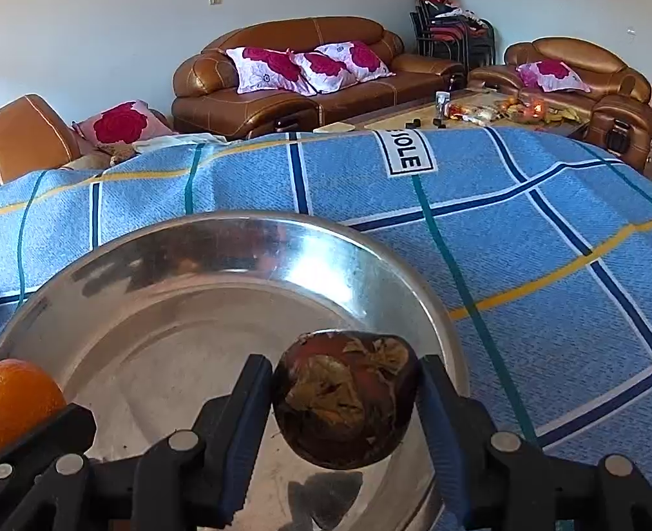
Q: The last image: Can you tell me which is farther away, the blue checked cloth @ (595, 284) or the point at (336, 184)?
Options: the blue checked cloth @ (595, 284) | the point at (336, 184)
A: the point at (336, 184)
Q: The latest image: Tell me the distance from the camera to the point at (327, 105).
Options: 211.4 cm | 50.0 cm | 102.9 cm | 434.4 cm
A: 211.4 cm
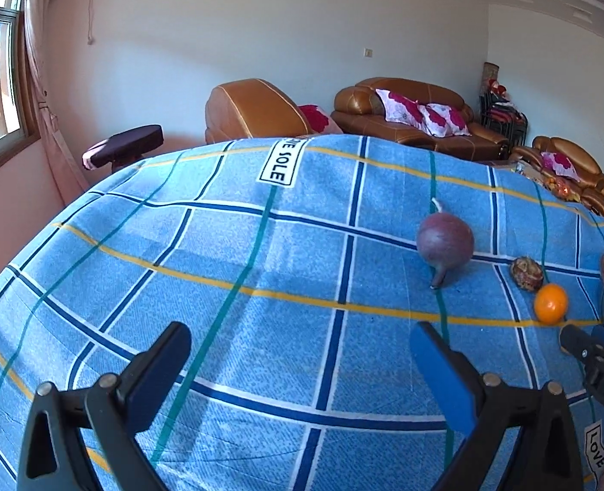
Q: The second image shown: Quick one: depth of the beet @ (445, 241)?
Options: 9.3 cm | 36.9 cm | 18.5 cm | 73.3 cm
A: 18.5 cm
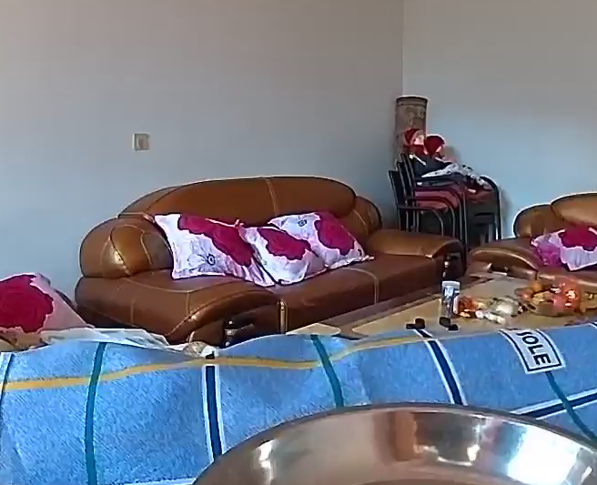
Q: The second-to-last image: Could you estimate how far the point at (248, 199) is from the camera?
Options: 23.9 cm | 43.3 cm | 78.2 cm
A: 23.9 cm
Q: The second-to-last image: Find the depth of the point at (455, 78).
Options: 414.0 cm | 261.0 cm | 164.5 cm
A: 261.0 cm
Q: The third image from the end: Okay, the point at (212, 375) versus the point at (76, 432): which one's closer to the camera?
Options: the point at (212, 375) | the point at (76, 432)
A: the point at (76, 432)
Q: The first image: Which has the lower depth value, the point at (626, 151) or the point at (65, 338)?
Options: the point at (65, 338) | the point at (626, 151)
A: the point at (65, 338)
